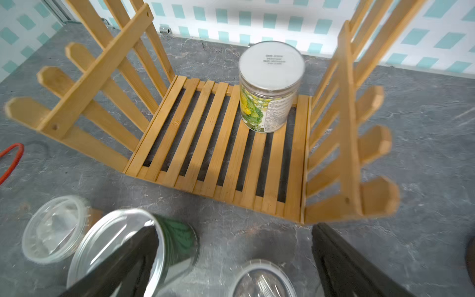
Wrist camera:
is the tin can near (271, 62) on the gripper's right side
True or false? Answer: true
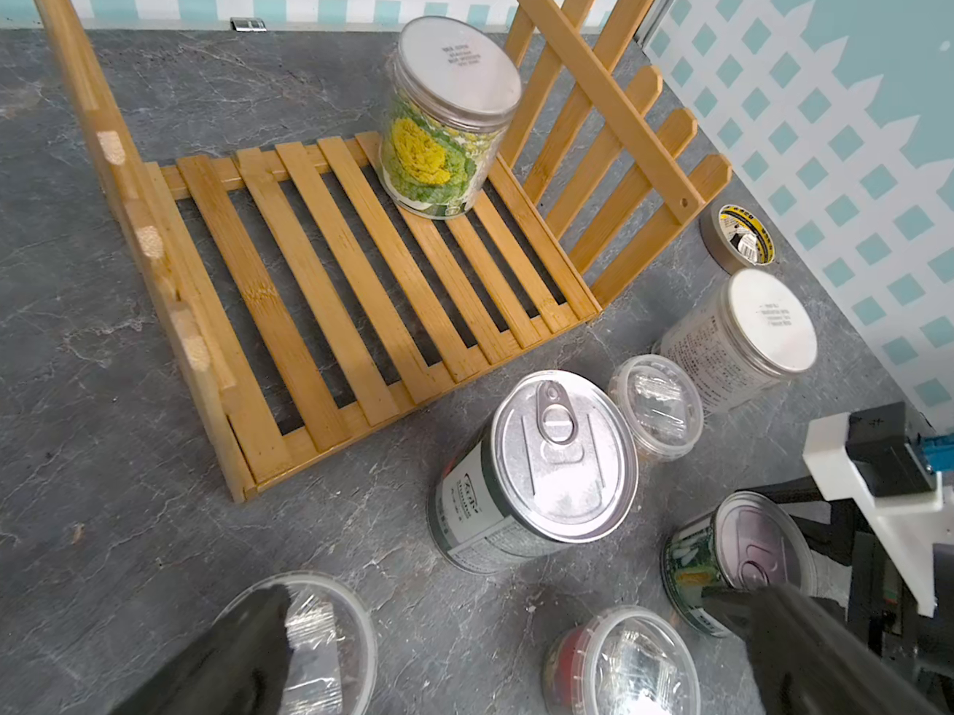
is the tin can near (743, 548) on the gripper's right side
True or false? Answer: true
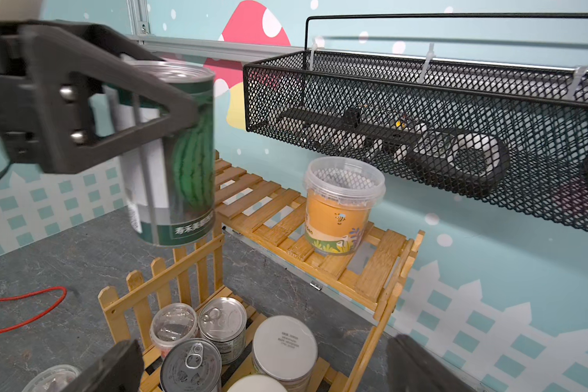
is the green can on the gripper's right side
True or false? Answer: false
